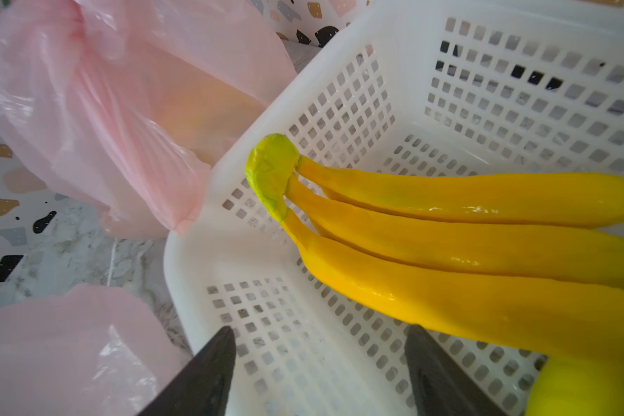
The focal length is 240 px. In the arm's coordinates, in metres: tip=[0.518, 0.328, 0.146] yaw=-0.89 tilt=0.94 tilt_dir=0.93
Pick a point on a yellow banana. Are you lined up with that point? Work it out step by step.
Yellow banana: at (576, 255)
Going straight down, the gripper lands at: (368, 330)
Error right in the image ≈ 0.119 m
Error up in the image ≈ 0.035 m
Image right, in the arm's axes = (cos(yaw), sin(yaw)) = (cos(-0.89), sin(-0.89)) = (0.629, -0.777)
Image up, in the arm's axes = (-sin(yaw), cos(yaw)) = (0.777, 0.629)
Move = error right × image right + error up × image up = 0.119 × (0.629, -0.777) + 0.035 × (0.777, 0.629) = (0.102, -0.070) m
Target = tip + move = (0.518, 0.328) + (0.102, -0.070) = (0.620, 0.258) m
Length of the move = √(0.102² + (-0.070)²) = 0.124 m
Lined up (within 0.02 m)? 0.124 ≥ 0.02, so no
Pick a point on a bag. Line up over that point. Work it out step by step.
Bag: at (132, 82)
Going straight down, the gripper lands at: (368, 330)
Error right in the image ≈ -0.126 m
Error up in the image ≈ 0.143 m
Image right, in the arm's axes = (cos(yaw), sin(yaw)) = (cos(-0.89), sin(-0.89)) = (0.629, -0.777)
Image up, in the arm's axes = (-sin(yaw), cos(yaw)) = (0.777, 0.629)
Move = error right × image right + error up × image up = -0.126 × (0.629, -0.777) + 0.143 × (0.777, 0.629) = (0.032, 0.188) m
Target = tip + move = (0.518, 0.328) + (0.032, 0.188) = (0.550, 0.516) m
Length of the move = √(0.032² + 0.188²) = 0.191 m
Lined up before the move (within 0.02 m)? 0.191 ≥ 0.02, so no
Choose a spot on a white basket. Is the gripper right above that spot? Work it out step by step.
White basket: at (430, 93)
Going straight down, the gripper lands at: (368, 330)
Error right in the image ≈ 0.078 m
Error up in the image ≈ 0.185 m
Image right, in the arm's axes = (cos(yaw), sin(yaw)) = (cos(-0.89), sin(-0.89)) = (0.629, -0.777)
Image up, in the arm's axes = (-sin(yaw), cos(yaw)) = (0.777, 0.629)
Move = error right × image right + error up × image up = 0.078 × (0.629, -0.777) + 0.185 × (0.777, 0.629) = (0.193, 0.056) m
Target = tip + move = (0.518, 0.328) + (0.193, 0.056) = (0.711, 0.384) m
Length of the move = √(0.193² + 0.056²) = 0.201 m
Lined up (within 0.02 m)? 0.201 ≥ 0.02, so no
